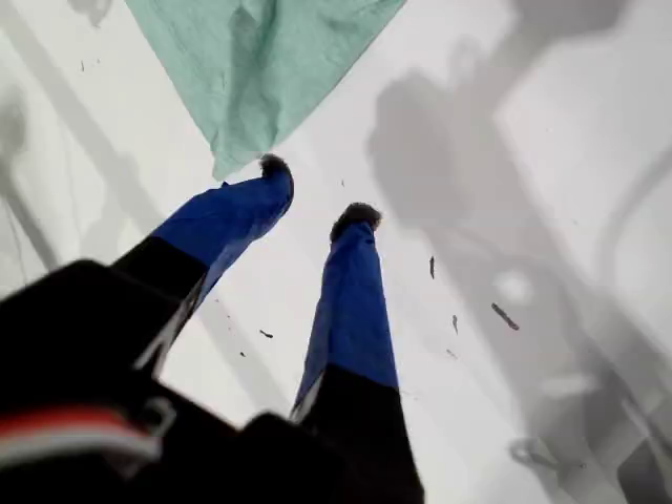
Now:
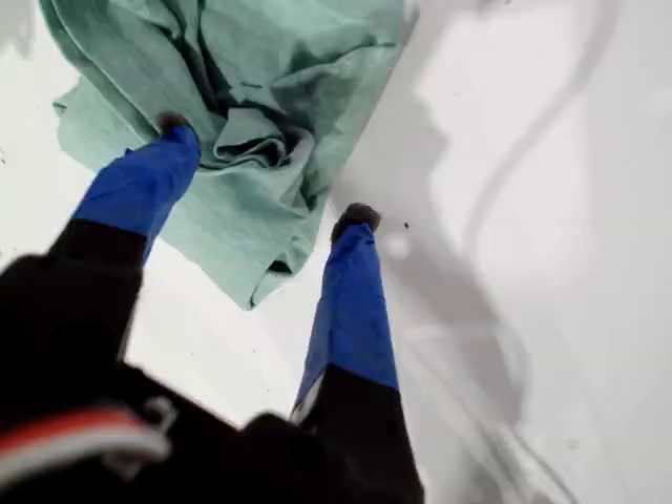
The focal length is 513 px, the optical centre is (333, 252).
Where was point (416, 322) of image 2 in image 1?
[585, 163]
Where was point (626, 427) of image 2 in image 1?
out of view
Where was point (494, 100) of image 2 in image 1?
out of view
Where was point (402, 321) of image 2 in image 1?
[564, 161]
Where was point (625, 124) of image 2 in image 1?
out of view
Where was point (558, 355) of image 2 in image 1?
out of view
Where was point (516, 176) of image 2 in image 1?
out of view
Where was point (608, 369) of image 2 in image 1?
out of view
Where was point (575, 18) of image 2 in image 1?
out of view
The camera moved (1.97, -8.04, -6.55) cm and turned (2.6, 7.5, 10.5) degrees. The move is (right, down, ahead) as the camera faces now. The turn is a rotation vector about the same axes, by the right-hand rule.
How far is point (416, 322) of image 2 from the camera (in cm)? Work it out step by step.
Match in image 1: (585, 163)
Lens distortion: small
Without the rotation = (585, 163) rotated by (-2.6, -7.5, -10.5) degrees = (488, 155)
Parallax in y = 155 - 322 = -167 px
Pixels from centre = 155 - 252 = -97 px
Depth = (focal length * move down - pixels from centre * move ahead) / parallax = (513 * (-8.04) - (-97) * (-6.55)) / (-167) = (-4124.52 - 635.35) / (-167) = -4759.87 / (-167) = 28.5 cm
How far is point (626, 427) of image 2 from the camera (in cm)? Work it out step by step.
Match in image 1: out of view, so can't triangulate
Depth ≈ 26.0 cm
